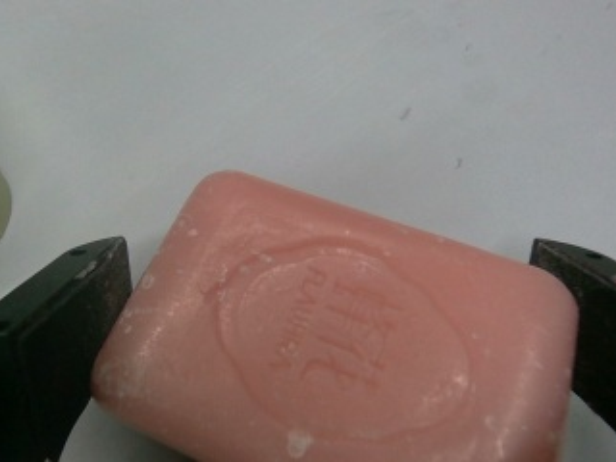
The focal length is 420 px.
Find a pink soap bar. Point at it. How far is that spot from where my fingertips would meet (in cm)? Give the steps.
Where the fingertips would meet: pixel (318, 259), depth ≈ 11.4 cm
Pink soap bar: pixel (330, 337), depth ≈ 6.8 cm
Forward = object depth − fingertip depth = 6.8 − 11.4 = -4.6 cm
Right of the fingertips ≈ -0.2 cm
Down from the fingertips ≈ 1.0 cm
Straight-line distance = √(forward² + right² + down²) = √((-4.6)² + (-0.2)² + 1.0²) = 4.7 cm
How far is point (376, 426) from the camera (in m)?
0.06
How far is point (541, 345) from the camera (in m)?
0.07
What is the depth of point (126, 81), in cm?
13.6
